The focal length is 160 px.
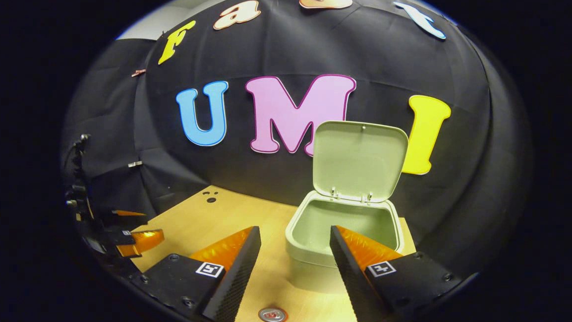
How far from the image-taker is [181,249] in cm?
39.0

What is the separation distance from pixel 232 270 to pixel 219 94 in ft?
2.031

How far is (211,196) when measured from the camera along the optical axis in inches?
30.98

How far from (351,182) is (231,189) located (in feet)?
2.163

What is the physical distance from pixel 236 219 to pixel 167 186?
1.878ft

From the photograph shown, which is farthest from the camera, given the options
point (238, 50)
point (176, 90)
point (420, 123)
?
point (176, 90)

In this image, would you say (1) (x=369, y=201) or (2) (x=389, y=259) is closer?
(2) (x=389, y=259)

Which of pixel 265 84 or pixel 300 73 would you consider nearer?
pixel 300 73

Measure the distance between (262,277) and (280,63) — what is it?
74.0 cm

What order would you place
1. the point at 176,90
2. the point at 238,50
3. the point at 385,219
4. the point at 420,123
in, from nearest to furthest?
the point at 385,219 → the point at 420,123 → the point at 238,50 → the point at 176,90

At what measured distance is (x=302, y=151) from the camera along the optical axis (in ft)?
1.757

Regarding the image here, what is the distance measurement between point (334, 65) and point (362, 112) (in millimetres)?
184

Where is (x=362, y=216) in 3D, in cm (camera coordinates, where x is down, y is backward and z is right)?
(16.2, -35.5, 19.6)

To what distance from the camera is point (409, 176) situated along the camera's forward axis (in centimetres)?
43.8

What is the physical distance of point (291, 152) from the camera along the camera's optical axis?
1.808 ft

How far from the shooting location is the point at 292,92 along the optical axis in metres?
0.453

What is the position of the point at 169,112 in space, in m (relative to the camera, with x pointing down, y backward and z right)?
(-0.281, -0.618, -0.602)

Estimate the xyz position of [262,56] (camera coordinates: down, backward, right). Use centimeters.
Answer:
(-39.6, -42.2, -8.3)

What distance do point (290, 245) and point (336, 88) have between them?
17.94 inches

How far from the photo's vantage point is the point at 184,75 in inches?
20.22

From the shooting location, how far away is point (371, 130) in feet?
0.876

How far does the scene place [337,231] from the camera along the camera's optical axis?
0.128 meters

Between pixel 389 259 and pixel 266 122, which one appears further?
pixel 266 122
